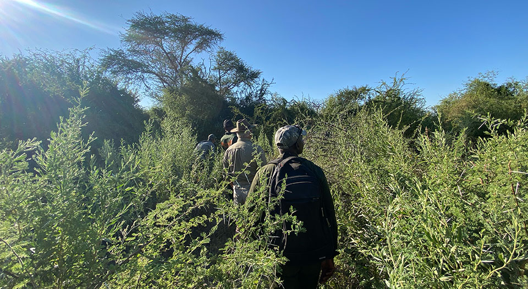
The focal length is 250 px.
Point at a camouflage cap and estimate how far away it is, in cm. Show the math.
Position in the image: (288, 136)
Opposite edges: (275, 143), (302, 129)
Apparent span = √((302 − 275)² + (143 − 129)²) = 30 px
True span ≈ 20.8 cm
Depth = focal length × true span ÷ apparent span = 250 × 20.8 ÷ 30 = 173.3 cm
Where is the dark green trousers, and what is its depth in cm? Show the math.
Position in the image: (300, 276)
Opposite edges: (271, 285), (320, 272)
Apparent span = √((320 − 271)² + (285 − 272)²) = 51 px
True span ≈ 31.4 cm
Depth = focal length × true span ÷ apparent span = 250 × 31.4 ÷ 51 = 153.9 cm
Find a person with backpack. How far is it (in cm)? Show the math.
Position in the image: (306, 208)
Opposite edges: (282, 126), (314, 287)
Apparent span = √((314 − 282)² + (287 − 126)²) = 164 px
True span ≈ 99.9 cm
Depth = focal length × true span ÷ apparent span = 250 × 99.9 ÷ 164 = 152.3 cm
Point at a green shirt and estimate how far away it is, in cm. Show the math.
Position in the image: (316, 174)
Opposite edges: (260, 168), (335, 210)
Apparent span = √((335 − 260)² + (210 − 168)²) = 86 px
True span ≈ 54.4 cm
Depth = focal length × true span ÷ apparent span = 250 × 54.4 ÷ 86 = 158.1 cm
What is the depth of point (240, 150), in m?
2.870
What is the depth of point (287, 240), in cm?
154.1
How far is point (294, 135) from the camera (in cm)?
173.6
